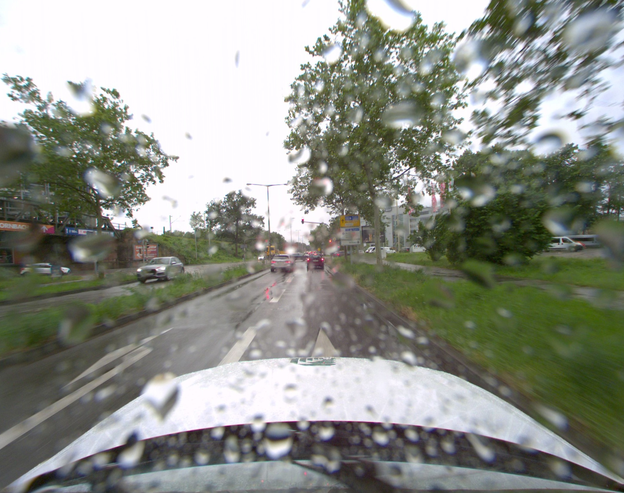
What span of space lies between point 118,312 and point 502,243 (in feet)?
59.7

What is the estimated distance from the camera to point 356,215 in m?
26.9

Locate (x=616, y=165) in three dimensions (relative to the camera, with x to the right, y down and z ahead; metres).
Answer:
(65.23, -17.11, 60.45)

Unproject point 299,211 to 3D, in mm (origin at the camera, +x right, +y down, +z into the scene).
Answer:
(-1236, -3350, 26943)

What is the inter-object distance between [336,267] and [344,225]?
5.61 metres

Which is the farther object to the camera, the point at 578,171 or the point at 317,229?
the point at 578,171

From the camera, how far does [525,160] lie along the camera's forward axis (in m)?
4.11

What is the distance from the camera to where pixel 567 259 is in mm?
16534

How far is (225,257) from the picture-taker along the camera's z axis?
65.3 m

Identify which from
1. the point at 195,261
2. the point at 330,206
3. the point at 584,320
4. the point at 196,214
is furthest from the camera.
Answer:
the point at 196,214

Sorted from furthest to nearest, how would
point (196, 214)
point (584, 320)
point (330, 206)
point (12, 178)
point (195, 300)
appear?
point (196, 214) → point (330, 206) → point (12, 178) → point (195, 300) → point (584, 320)

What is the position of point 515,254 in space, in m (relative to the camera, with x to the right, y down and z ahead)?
(11.76, 0.47, 16.14)

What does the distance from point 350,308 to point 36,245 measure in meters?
47.9

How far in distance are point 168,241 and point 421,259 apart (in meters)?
48.7

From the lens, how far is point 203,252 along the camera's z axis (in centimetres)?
6442

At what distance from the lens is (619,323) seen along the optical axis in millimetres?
3995

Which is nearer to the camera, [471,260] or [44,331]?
[44,331]

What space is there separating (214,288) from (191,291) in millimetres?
2047

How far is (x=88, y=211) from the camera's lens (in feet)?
64.7

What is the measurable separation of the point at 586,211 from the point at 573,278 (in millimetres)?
67901

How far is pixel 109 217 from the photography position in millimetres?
22129

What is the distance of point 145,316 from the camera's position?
22.5ft
